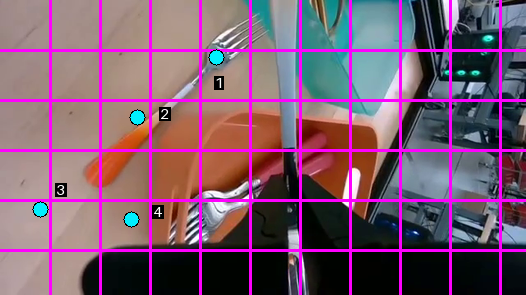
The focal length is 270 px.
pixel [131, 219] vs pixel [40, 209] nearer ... Pixel [40, 209]
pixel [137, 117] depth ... 184 millimeters
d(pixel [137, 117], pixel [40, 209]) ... 79 millimeters
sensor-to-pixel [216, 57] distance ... 212 millimeters
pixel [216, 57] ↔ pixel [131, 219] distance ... 141 millimeters
